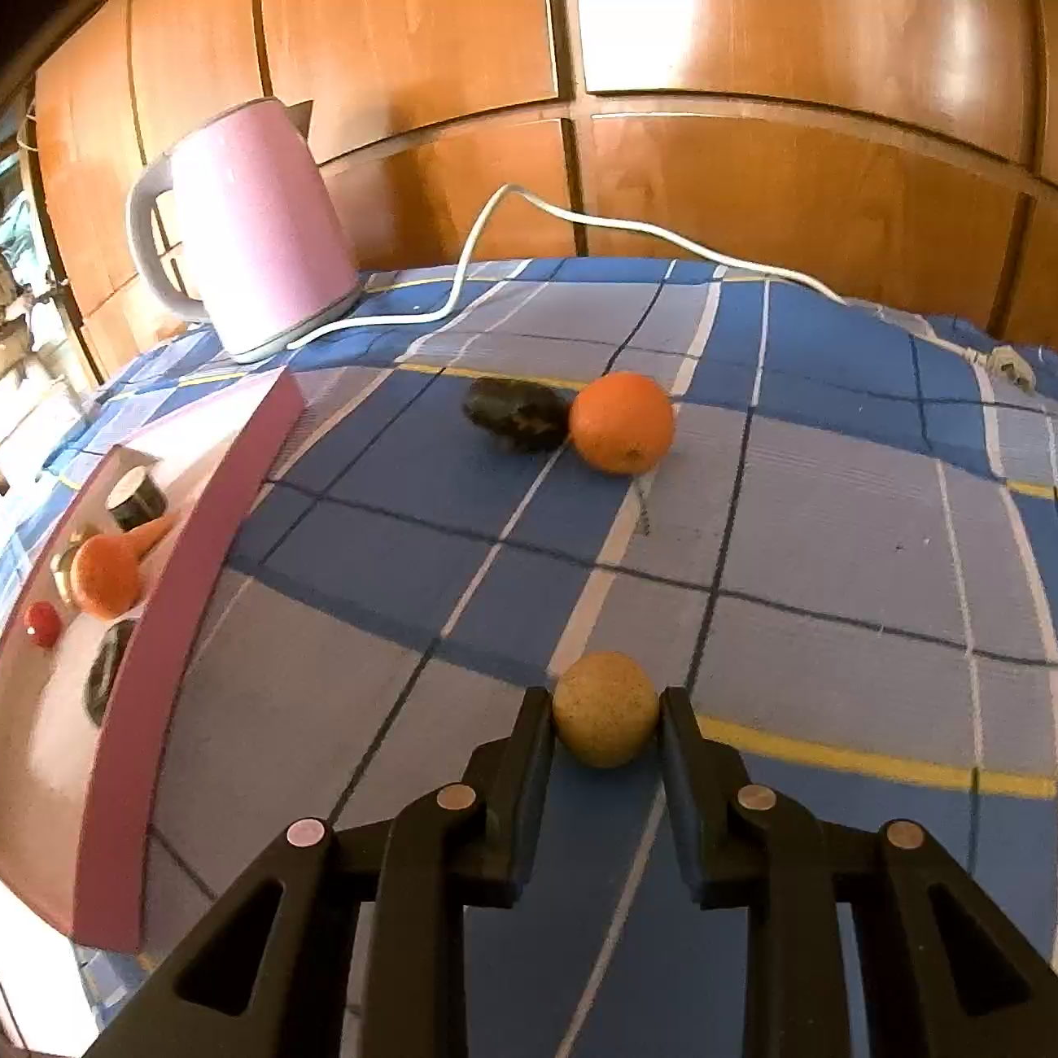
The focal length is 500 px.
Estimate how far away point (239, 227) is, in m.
0.248
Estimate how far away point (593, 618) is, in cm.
15.5
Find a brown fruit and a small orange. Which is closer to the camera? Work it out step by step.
Brown fruit: at (604, 699), depth: about 10.8 cm
Small orange: at (622, 417), depth: about 17.6 cm
Compare the depths: 10.8 < 17.6
Answer: brown fruit
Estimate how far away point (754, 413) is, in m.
0.222
